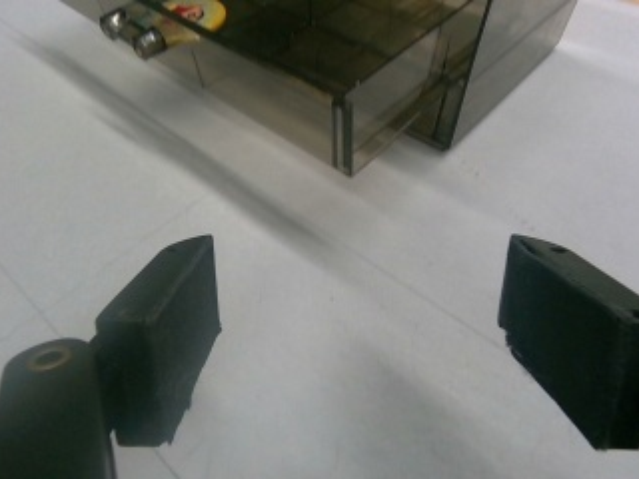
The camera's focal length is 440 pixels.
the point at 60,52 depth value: 26.2 centimeters
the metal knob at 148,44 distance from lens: 17.3 centimeters
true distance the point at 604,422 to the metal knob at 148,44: 18.8 centimeters
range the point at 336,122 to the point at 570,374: 8.9 centimeters
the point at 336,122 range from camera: 13.0 centimeters
